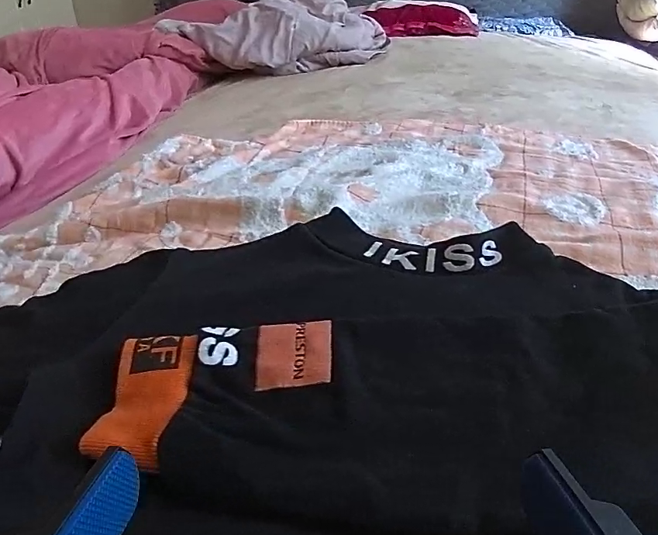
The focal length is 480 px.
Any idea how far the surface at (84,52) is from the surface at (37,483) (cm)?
It comes to 101.2 centimetres.

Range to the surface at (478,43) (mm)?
That's 1256 millimetres.

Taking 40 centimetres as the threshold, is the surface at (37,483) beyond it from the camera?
nope

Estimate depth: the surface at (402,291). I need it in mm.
291 millimetres, roughly.

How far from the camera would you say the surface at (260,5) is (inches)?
41.5 inches.

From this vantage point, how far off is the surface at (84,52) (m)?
It's roughly 0.896 metres from the lens.

